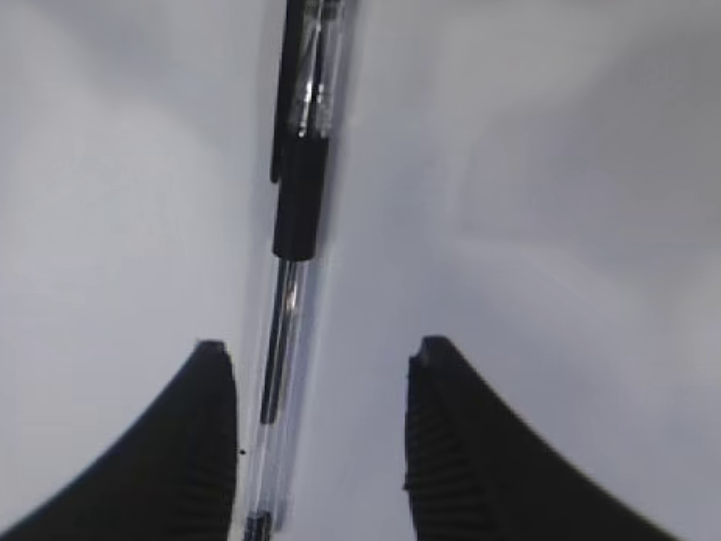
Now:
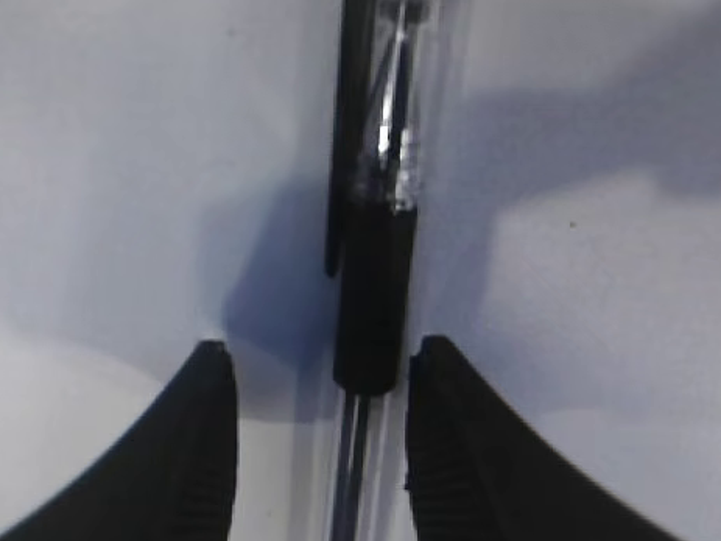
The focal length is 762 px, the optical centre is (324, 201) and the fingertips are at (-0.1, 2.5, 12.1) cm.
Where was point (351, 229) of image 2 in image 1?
[286, 151]
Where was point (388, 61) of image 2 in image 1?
[311, 42]
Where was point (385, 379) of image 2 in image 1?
[307, 251]
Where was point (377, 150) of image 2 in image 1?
[304, 97]
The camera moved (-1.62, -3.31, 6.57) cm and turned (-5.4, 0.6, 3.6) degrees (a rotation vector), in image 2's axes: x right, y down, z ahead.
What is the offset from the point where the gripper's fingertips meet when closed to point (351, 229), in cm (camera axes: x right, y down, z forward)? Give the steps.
In image 1: (286, 151)
Lens distortion: small
Without the rotation = (286, 151) rotated by (5.4, -0.6, -3.6) degrees = (272, 81)
Parallax in y = 81 - 229 = -148 px
Pixels from centre = 81 - 201 = -120 px
Depth = (focal length * move down - pixels from centre * move ahead) / parallax = (762 * (-3.31) - (-120) * 6.57) / (-148) = (-2522.22 - (-788.4)) / (-148) = -1733.82 / (-148) = 11.7 cm
Right of the camera = (x - centre x) * depth / focal length = (351 - 324) * 11.7 / 762 = 0.4 cm
Down from the camera = (y - centre y) * depth / focal length = (229 - 201) * 11.7 / 762 = 0.4 cm
From the fingertips = (right, down, depth) - fingertips = (0.4, 0.4, 11.7) - (-0.1, 2.5, 12.1) = (0.5, -2.1, -0.4) cm
Would closing now pinch that exact spot? no
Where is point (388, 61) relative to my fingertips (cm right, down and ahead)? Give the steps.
In image 1: (311, 42)
Lens distortion: small
Without the rotation = (311, 42) rotated by (5.4, -0.6, -3.6) degrees = (290, -33)
Parallax in x = 290 - 388 = -98 px
Pixels from centre = 290 - 324 = -34 px
Depth = (focal length * move right - pixels from centre * move ahead) / parallax = (762 * (-1.62) - (-34) * 6.57) / (-98) = (-1234.44 - (-223.38)) / (-98) = -1011.06 / (-98) = 10.3 cm
Right of the camera = (x - centre x) * depth / focal length = (388 - 324) * 10.3 / 762 = 0.9 cm
Down from the camera = (y - centre y) * depth / focal length = (61 - 201) * 10.3 / 762 = -1.9 cm
From the fingertips = (right, down, depth) - fingertips = (0.9, -1.9, 10.3) - (-0.1, 2.5, 12.1) = (1.0, -4.4, -1.8) cm
Would closing now pinch that exact spot? no
